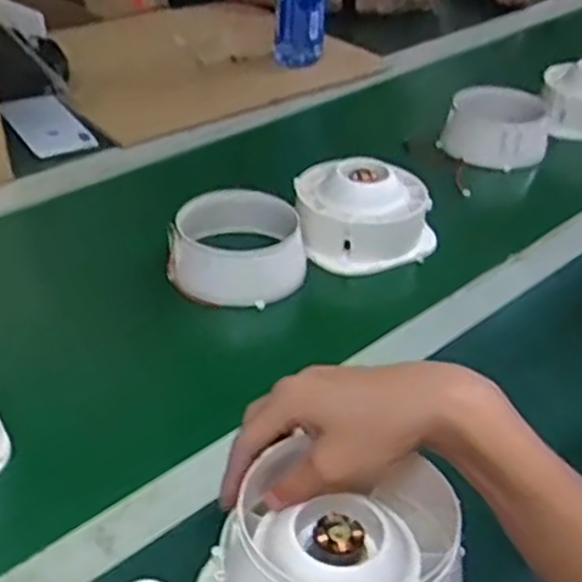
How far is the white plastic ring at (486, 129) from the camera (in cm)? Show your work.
Endpoints: (437, 140), (548, 140)
Physical span ≈ 13.5 cm
Span in pixels = 548 − 437 = 111 px
Focal length ≈ 770 px
Distance = focal length × physical span ÷ span in pixels = 770 × 13.5 ÷ 111 = 93.6 cm
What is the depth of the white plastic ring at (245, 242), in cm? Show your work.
Endpoints: (168, 255), (307, 255)
Physical span ≈ 13.1 cm
Span in pixels = 307 − 168 = 139 px
Distance = focal length × physical span ÷ span in pixels = 770 × 13.1 ÷ 139 = 72.6 cm
